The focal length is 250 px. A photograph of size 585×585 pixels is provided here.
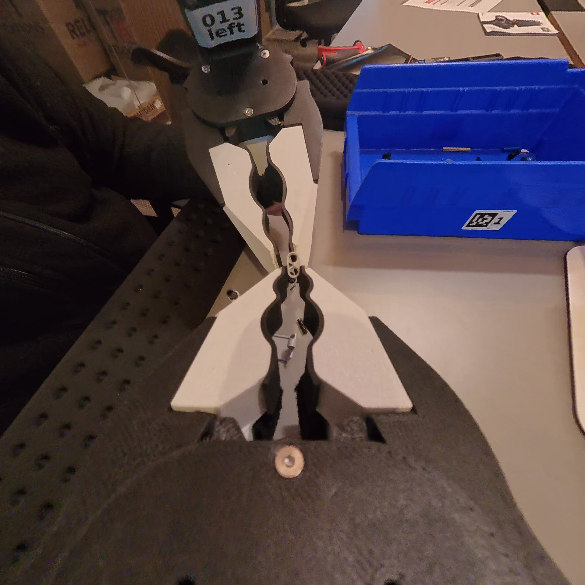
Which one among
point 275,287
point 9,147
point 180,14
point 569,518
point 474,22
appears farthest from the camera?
point 474,22

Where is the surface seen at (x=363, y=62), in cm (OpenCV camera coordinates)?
(16.6, -54.2, 57.8)

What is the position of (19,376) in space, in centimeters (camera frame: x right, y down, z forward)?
(-22.3, 6.9, 20.1)

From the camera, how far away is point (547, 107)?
33.1 centimetres

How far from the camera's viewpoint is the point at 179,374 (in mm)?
71

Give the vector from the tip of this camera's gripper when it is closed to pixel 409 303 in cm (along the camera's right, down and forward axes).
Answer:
(12.2, 2.7, 10.5)

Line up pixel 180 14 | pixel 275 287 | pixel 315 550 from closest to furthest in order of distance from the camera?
pixel 315 550 → pixel 275 287 → pixel 180 14

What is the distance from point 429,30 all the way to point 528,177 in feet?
2.839

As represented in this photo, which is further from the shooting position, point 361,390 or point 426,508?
point 361,390

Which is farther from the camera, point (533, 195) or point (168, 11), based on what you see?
point (168, 11)

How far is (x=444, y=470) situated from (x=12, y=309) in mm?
281

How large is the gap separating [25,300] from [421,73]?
491mm

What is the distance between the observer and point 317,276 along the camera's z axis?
120 mm

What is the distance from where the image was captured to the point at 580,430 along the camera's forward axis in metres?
0.194

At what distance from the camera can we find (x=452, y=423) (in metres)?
0.060

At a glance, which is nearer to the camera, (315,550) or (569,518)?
(315,550)

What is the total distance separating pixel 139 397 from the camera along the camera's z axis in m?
0.065

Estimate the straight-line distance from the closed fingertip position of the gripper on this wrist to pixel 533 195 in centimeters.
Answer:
25.3

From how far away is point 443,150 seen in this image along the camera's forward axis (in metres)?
0.385

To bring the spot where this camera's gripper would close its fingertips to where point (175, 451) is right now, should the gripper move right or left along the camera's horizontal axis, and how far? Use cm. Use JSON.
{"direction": "left", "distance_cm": 2.5}

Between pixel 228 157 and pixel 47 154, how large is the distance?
0.209 metres

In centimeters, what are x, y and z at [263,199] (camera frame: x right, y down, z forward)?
(-2.5, -8.2, 21.4)

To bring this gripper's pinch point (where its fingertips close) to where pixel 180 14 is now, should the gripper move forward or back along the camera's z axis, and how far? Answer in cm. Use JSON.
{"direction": "forward", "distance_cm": 27.5}

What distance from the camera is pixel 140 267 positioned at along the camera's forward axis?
27.1cm

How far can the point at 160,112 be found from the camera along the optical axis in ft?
6.259

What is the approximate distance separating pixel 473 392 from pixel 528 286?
0.464 ft

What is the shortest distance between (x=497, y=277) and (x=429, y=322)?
0.100m
